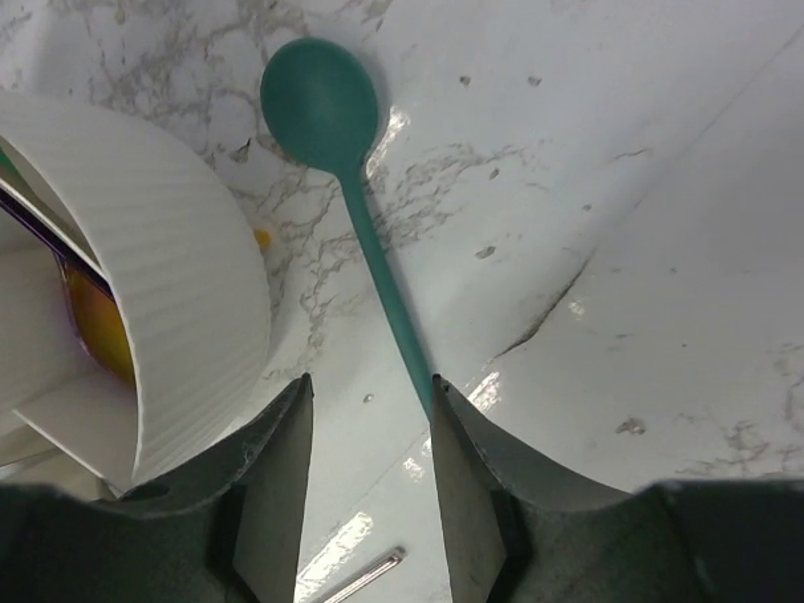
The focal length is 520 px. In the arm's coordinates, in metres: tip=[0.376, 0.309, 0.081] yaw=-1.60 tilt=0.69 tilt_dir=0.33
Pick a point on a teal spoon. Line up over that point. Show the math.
Teal spoon: pixel (319, 98)
Where the gripper would land: (413, 340)
Offset right in the picture: about -0.032 m
Offset up in the picture: about 0.088 m
Picture right, in the arm's axes = (cos(yaw), sin(yaw)) = (cos(-1.60), sin(-1.60)) = (-0.029, -1.000)
Picture up, in the arm's axes = (-sin(yaw), cos(yaw)) = (1.000, -0.029)
Move = offset right * picture right + offset up * picture up = -0.032 * (-0.029, -1.000) + 0.088 * (1.000, -0.029) = (0.089, 0.029) m
New position = tip + move = (0.376, 0.309) + (0.089, 0.029) = (0.465, 0.338) m
Length of the move = sqrt(0.089^2 + 0.029^2) = 0.094 m
Lined up to begin with (within 0.02 m)? 0.094 >= 0.02, so no
